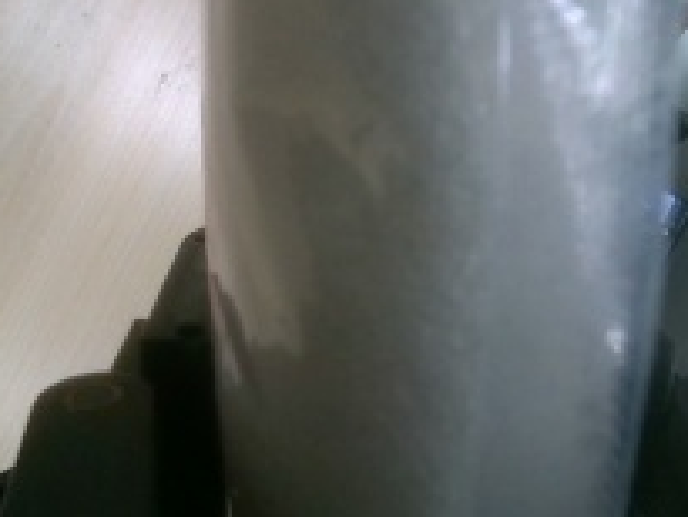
1. Which is farther out, point (417,307) or point (176,129)?
Point (176,129)
2. What distance is point (421,72) from the camera at?
60 millimeters
3. Estimate the camera's range to point (68,236).
344 millimeters
4. Would point (52,78) be more than 400 millimeters from the camera in this shot? Answer yes or no.
No
